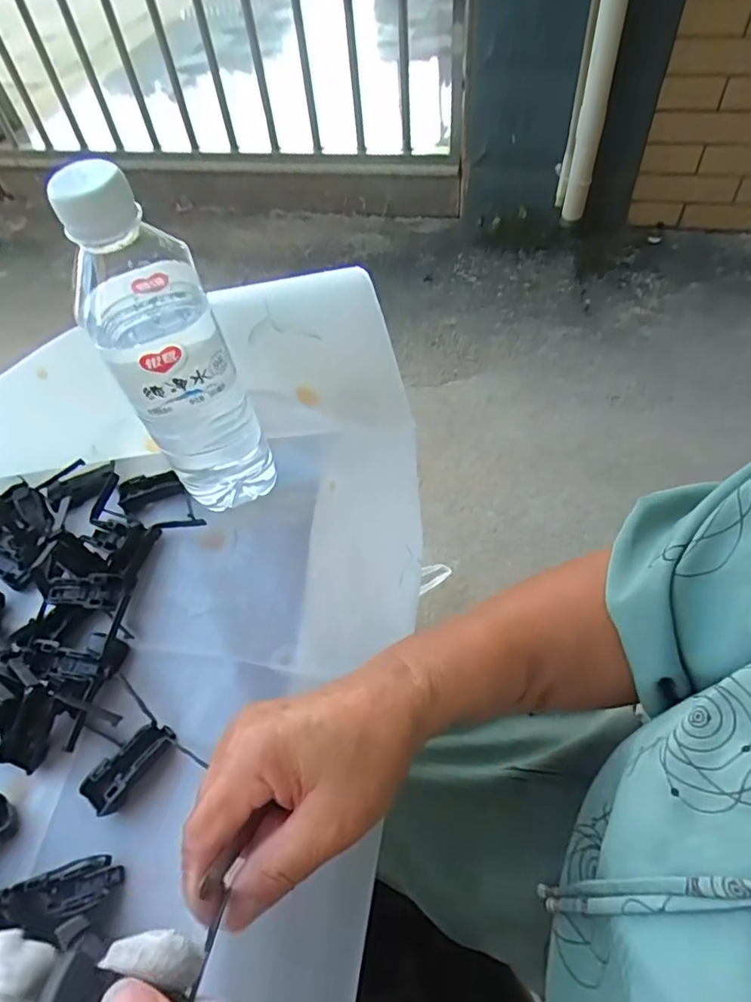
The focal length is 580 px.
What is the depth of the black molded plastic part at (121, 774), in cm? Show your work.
Edge pixels: (166, 726), (91, 806)
Real size ≈ 5.7 cm
Size in the image = √((166 - 91)² + (806 - 726)²) = 110 px
Depth = focal length × real size / size in the image = 580 × 5.7 / 110 = 30.1 cm
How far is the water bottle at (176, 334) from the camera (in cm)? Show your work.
Edge pixels: (82, 160), (223, 511)
Real size ≈ 21.4 cm
Size in the image = √((223 - 82)² + (511 - 160)²) = 378 px
Depth = focal length × real size / size in the image = 580 × 21.4 / 378 = 32.8 cm
